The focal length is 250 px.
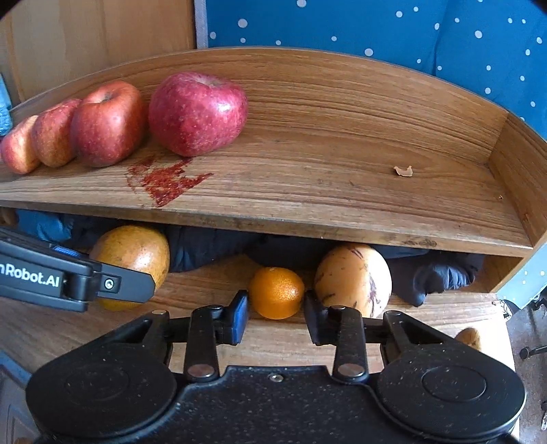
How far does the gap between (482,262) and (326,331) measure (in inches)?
6.22

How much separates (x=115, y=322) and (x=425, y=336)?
19.1 centimetres

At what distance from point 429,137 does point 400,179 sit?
0.07m

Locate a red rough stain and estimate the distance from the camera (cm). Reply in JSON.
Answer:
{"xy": [164, 180], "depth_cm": 15.2}

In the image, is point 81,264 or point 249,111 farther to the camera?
point 249,111

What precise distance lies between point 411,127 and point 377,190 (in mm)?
83

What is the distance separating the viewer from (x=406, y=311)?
16.6 cm

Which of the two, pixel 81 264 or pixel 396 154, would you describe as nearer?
pixel 81 264

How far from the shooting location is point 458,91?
144 mm

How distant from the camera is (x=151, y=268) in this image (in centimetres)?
15.0

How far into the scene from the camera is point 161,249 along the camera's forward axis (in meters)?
0.16

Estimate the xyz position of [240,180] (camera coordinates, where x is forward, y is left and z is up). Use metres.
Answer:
(0.152, 0.022, 0.033)

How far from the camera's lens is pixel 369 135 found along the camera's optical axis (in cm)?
18.9

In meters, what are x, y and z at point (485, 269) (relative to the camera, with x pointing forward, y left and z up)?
(0.173, -0.190, -0.032)

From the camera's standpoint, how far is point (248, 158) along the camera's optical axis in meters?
0.17

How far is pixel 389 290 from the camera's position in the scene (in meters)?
0.14

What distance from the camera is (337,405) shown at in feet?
0.15

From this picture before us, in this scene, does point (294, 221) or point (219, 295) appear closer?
point (294, 221)
